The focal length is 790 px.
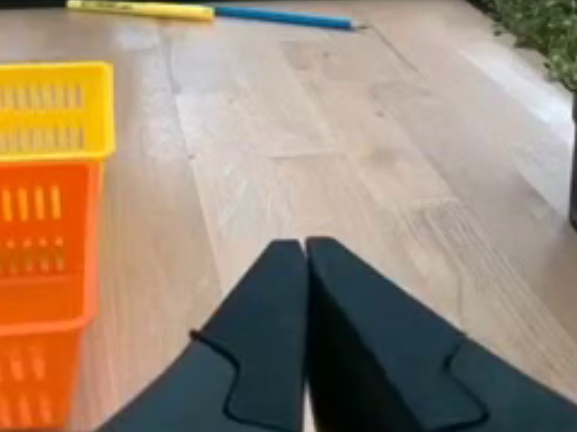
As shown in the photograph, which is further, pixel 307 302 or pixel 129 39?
pixel 129 39

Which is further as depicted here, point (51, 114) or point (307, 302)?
point (51, 114)

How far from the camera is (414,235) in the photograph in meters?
0.406

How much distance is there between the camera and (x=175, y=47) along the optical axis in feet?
2.013

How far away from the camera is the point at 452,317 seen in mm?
352

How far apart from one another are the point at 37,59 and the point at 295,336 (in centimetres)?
55.0

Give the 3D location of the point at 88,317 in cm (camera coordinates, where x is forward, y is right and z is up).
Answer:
(24.8, -6.5, -3.2)

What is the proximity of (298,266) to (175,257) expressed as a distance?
0.287 metres

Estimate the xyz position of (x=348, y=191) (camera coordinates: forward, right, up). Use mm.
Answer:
(436, 32, 14)

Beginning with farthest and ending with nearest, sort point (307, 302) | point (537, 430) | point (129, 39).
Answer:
1. point (129, 39)
2. point (307, 302)
3. point (537, 430)

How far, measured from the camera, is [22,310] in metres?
0.333

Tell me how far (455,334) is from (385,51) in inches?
22.48

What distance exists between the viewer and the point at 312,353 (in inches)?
3.48

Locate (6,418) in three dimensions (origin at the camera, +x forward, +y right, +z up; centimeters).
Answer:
(26.6, -9.7, -6.9)

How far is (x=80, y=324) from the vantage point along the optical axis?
245mm

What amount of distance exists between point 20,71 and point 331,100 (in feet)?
0.709

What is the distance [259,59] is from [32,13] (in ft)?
0.739

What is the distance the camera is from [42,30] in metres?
0.631

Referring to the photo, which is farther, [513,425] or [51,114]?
[51,114]

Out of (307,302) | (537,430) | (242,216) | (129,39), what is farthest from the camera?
(129,39)

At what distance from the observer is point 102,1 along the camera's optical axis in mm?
679

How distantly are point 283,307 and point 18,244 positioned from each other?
287 millimetres

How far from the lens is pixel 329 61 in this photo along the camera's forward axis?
600mm
